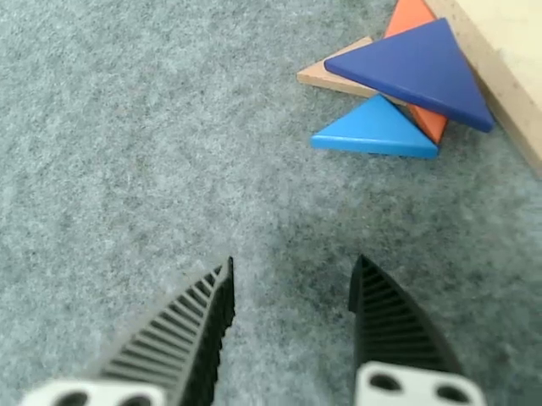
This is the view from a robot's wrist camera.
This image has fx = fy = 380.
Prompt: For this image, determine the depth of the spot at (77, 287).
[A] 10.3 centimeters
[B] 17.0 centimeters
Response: B

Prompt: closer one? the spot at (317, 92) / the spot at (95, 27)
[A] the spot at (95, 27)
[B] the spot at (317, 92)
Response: B

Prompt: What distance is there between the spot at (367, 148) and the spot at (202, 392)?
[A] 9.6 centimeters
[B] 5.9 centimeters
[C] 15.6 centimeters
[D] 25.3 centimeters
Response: A

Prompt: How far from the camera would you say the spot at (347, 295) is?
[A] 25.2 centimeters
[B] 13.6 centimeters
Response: B

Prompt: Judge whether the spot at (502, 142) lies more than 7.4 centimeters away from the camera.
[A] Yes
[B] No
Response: A

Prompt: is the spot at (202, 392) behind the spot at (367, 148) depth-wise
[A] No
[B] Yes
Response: A

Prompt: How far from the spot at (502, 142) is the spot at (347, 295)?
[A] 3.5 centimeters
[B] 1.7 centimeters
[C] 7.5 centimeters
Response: C

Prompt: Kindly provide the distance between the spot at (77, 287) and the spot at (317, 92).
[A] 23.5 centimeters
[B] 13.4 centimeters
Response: B

